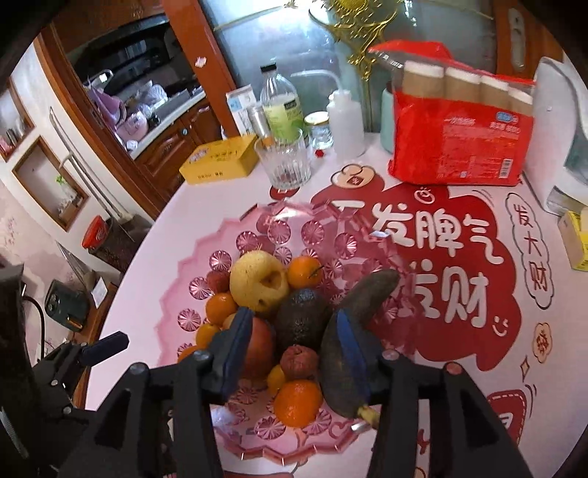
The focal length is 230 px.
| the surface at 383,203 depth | 316 mm. |
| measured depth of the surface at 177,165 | 1211 mm. |
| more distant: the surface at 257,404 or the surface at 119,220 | The surface at 119,220. |
